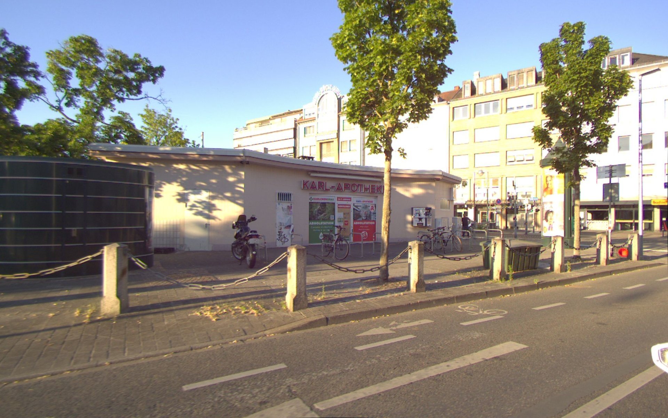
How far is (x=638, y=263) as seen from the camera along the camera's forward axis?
466 inches

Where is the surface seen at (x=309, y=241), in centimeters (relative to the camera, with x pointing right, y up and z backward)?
(-134, -145, -1694)

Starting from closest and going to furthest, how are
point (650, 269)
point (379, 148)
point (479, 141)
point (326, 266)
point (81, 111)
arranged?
point (379, 148), point (326, 266), point (650, 269), point (81, 111), point (479, 141)

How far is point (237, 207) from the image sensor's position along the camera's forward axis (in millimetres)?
14262

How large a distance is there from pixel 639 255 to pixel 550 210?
184 inches

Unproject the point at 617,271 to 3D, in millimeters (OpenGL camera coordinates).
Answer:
(8407, -1711, -10248)

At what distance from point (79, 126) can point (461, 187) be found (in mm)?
40930

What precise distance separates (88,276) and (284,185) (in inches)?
359

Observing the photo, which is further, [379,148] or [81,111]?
[81,111]

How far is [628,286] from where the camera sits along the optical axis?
8.02 m

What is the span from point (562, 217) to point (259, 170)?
14.9m

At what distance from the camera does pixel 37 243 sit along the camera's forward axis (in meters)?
7.75

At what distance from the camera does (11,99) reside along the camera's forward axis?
1019cm

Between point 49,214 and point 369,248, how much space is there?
415 inches

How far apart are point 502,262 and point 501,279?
1.13 m

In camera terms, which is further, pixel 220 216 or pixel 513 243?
pixel 220 216

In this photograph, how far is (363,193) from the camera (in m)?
18.8

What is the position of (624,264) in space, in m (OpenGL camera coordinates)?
(9.65, -1.72, -11.47)

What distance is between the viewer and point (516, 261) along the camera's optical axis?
1007 centimetres

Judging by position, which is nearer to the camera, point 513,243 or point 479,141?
point 513,243

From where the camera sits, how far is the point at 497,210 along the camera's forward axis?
4296cm

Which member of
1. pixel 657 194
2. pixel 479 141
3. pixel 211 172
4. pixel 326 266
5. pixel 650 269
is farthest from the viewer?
pixel 479 141

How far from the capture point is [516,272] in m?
9.31
